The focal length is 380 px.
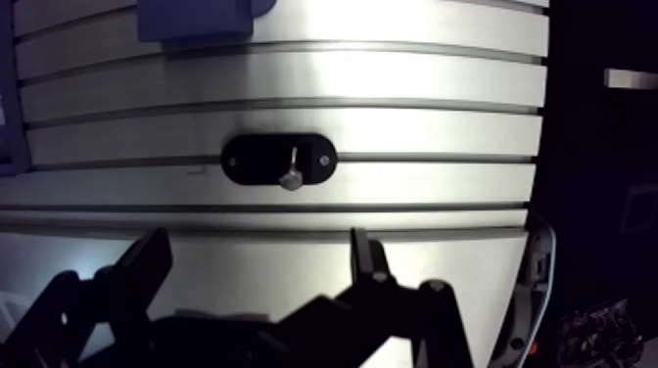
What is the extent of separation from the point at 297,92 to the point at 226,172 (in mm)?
95

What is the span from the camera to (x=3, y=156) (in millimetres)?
323

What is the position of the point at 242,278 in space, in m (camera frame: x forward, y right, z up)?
(0.372, -0.085, -0.086)

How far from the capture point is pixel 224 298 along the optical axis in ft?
1.253

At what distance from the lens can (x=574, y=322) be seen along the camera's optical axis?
154.7cm

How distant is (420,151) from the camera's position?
0.333m

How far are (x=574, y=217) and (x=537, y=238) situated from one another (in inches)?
54.02

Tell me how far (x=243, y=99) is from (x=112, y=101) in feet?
0.444

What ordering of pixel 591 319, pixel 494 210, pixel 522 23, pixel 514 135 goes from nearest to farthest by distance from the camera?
1. pixel 522 23
2. pixel 514 135
3. pixel 494 210
4. pixel 591 319

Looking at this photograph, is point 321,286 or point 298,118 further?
point 321,286

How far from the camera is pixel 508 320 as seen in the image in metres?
0.404

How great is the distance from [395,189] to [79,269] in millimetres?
372

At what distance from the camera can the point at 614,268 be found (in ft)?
5.009

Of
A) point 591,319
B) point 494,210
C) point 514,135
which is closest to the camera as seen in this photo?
point 514,135

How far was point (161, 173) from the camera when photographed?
13.48 inches

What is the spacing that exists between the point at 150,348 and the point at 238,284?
300mm

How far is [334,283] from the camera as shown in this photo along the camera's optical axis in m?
0.375

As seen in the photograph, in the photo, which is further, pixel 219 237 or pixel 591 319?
pixel 591 319

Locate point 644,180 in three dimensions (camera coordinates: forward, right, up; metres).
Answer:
(1.353, 1.577, 0.067)

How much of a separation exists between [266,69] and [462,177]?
0.676ft

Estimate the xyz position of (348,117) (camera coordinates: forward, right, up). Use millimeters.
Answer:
(323, 20, 66)

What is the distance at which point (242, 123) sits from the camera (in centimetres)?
32.5

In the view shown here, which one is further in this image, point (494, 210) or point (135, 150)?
point (494, 210)
